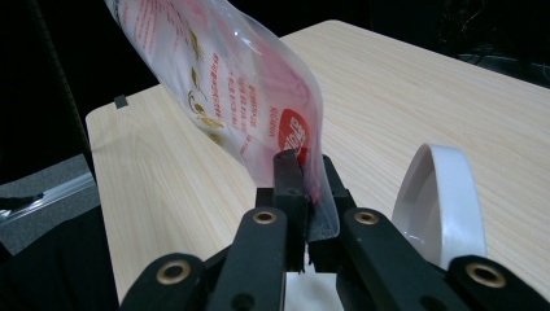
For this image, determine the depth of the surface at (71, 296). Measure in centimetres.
about 34.9 cm

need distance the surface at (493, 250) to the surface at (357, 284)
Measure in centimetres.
about 25.9 cm

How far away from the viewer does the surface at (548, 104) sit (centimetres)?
about 37.8 cm

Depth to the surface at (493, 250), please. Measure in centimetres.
about 25.0 cm

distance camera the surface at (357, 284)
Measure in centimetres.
about 6.8 cm

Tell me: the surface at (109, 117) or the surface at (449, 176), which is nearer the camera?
the surface at (449, 176)

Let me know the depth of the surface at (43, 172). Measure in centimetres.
about 133.6 cm

